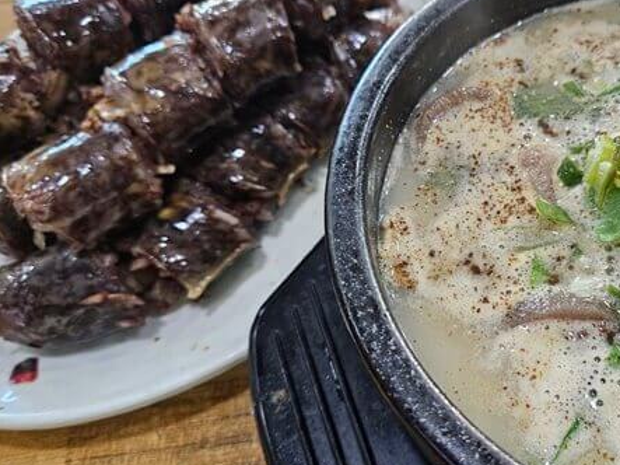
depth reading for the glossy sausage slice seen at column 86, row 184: 365mm
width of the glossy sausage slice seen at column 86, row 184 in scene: 31mm
